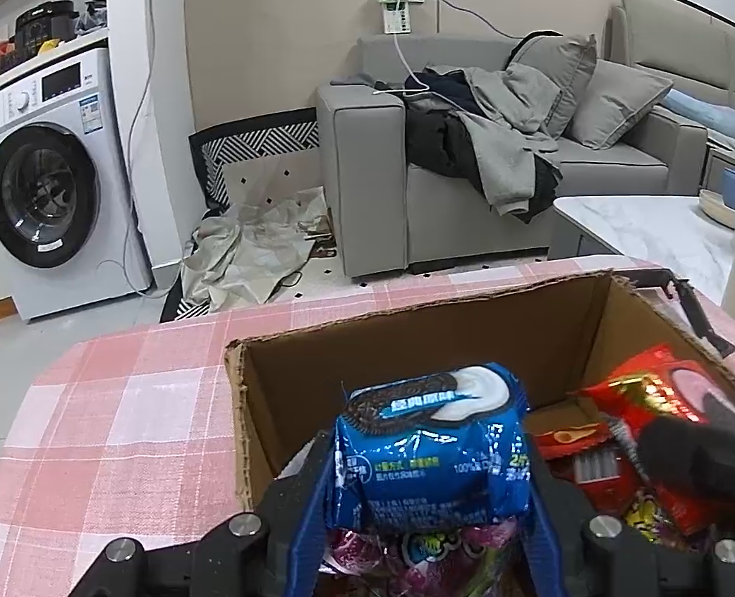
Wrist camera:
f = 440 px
depth at point (363, 559): 10.5 cm
Distance (point (363, 559), point (352, 474)): 3.2 cm
camera-nearest of point (352, 474) and point (175, 330): Point (352, 474)
greater camera distance (point (458, 586), point (308, 580)): Point (458, 586)
point (365, 475) depth estimate: 9.6 cm
distance from camera to point (690, 302): 33.7 cm
point (175, 330) to point (458, 586) dist: 42.9 cm
